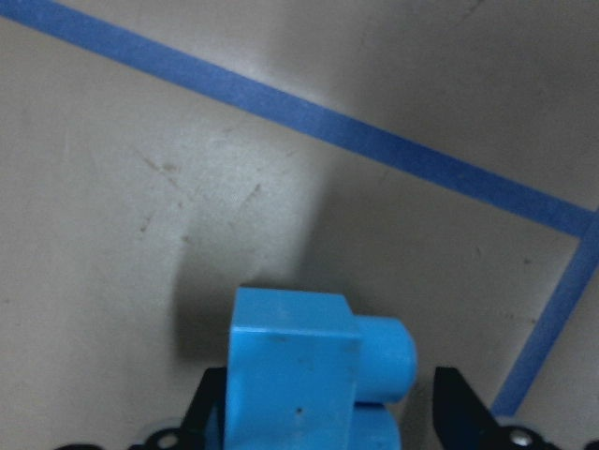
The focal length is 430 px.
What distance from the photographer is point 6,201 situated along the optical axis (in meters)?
0.14

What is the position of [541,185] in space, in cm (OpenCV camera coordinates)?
(8.0, -1.4, 14.5)

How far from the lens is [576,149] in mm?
142

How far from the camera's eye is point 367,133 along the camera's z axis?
140mm

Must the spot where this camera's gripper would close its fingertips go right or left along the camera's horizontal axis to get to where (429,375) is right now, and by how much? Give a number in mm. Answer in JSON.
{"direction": "right", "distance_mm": 35}

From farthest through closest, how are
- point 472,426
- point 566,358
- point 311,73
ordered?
point 566,358 > point 311,73 > point 472,426

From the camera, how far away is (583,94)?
0.452 feet

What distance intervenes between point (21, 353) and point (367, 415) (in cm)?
12.6

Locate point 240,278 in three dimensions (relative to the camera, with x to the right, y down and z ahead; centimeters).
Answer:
(-2.2, 1.8, 15.2)

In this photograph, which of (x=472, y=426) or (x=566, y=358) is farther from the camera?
(x=566, y=358)

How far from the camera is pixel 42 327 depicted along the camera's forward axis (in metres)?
0.16

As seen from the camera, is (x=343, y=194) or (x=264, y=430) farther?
(x=343, y=194)

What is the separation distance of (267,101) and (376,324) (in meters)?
0.08

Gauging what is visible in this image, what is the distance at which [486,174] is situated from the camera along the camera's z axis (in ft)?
0.47

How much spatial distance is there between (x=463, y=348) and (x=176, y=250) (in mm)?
109

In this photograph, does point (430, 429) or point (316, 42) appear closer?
point (316, 42)

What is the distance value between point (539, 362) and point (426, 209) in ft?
0.24

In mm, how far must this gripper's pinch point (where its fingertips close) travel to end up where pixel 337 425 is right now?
37

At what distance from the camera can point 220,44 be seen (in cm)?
13.4

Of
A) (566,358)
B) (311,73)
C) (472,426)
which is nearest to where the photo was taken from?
(472,426)

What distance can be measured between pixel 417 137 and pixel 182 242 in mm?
86

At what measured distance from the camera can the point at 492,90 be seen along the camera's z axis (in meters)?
0.14

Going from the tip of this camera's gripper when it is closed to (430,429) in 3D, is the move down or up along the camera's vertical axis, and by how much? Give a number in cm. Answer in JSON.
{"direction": "down", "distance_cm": 2.0}

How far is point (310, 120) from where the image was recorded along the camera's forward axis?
13.9 cm

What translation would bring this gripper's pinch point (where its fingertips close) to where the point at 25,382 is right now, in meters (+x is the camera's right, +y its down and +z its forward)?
(-0.115, 0.000, 0.001)

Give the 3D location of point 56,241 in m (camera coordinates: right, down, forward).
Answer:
(-0.084, 0.005, 0.148)
